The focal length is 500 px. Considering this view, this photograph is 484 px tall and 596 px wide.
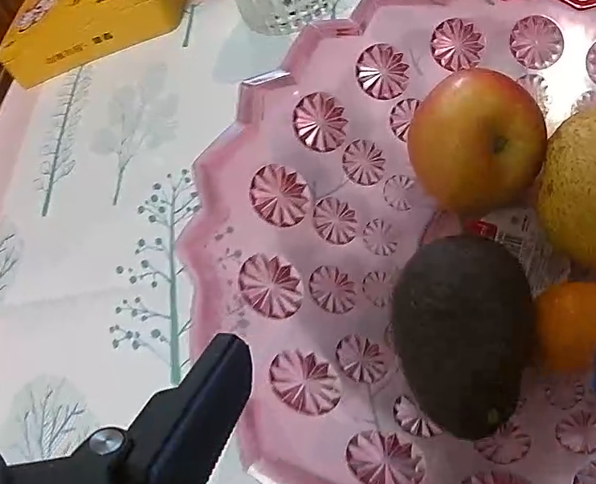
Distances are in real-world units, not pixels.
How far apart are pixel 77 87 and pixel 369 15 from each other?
27.6cm

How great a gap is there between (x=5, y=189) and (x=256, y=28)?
0.24 metres

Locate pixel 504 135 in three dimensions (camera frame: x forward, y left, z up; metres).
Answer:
(0.193, -0.087, 0.045)

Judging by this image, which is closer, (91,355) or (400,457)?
(400,457)

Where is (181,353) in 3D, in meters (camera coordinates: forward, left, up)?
(0.255, 0.064, -0.059)

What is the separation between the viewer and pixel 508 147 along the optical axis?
0.637ft

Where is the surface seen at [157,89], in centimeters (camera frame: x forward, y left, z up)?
(34.9, 11.0, 11.0)

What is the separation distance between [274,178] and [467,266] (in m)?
0.10

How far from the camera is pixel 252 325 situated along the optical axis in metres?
0.19

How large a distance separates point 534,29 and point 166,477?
257 mm

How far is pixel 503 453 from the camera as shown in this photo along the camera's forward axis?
0.17m

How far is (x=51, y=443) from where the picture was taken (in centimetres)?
25.6

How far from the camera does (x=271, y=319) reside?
0.20 meters

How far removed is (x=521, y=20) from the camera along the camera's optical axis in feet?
0.73

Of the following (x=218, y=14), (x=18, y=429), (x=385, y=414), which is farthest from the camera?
(x=218, y=14)

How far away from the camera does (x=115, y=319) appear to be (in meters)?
0.28

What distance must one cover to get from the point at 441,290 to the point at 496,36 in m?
0.15

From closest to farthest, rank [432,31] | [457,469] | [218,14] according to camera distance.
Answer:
[457,469]
[432,31]
[218,14]

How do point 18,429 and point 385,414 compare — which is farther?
point 18,429

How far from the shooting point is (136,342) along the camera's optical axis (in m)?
0.27

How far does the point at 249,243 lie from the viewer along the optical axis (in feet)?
0.69

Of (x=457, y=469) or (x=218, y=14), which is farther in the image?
(x=218, y=14)

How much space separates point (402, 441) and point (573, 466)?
2.59 inches
